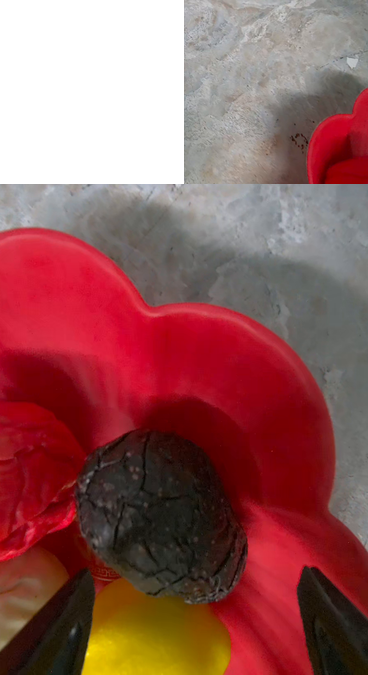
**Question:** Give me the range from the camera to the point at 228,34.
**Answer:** 268 millimetres.

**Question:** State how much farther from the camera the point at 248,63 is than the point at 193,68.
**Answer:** Around 38 millimetres deeper.

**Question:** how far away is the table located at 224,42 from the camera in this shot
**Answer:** That's 262 millimetres.

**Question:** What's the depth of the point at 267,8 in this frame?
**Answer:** The camera is 313 millimetres from the point at 267,8.

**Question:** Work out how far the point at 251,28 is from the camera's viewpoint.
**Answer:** Close to 288 millimetres.

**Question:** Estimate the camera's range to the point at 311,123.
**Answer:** It's 287 millimetres away.

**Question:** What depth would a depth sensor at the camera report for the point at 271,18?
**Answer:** It's about 310 millimetres away.

